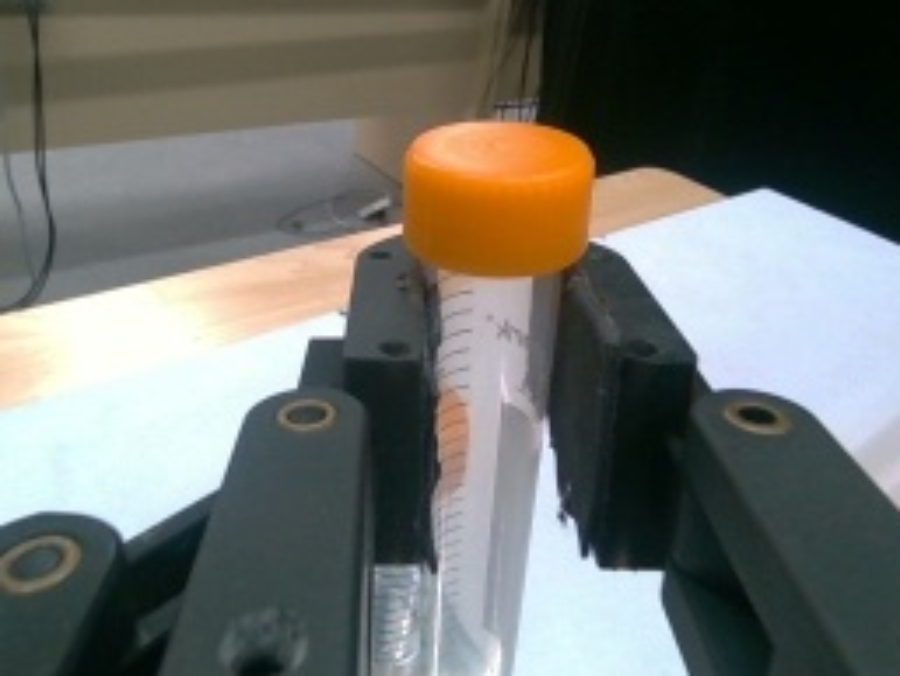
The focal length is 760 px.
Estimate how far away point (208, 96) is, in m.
1.52
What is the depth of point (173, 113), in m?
1.51
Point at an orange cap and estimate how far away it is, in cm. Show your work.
Pixel: (495, 211)
Edges: (404, 199), (590, 199)
Size in pixels = 590 - 404 = 186 px
Actual size ~ 2.2 cm
Depth = focal length * actual size / size in pixels = 760 * 2.2 / 186 = 9.0 cm
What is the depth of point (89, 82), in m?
1.38
